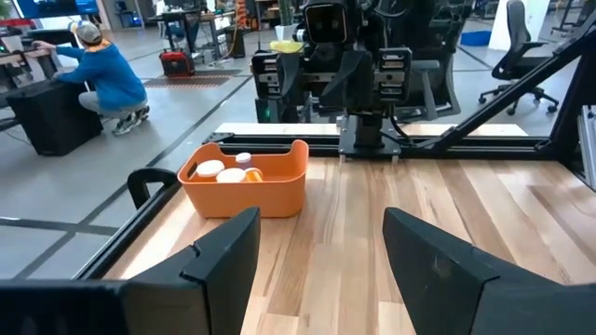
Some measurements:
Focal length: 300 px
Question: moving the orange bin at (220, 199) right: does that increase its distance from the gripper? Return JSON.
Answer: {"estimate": false}

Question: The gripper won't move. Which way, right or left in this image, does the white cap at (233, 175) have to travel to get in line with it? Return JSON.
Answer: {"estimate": "right"}

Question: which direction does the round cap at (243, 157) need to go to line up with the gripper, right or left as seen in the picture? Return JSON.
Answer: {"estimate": "right"}

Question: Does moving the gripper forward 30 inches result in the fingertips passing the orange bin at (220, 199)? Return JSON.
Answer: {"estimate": true}

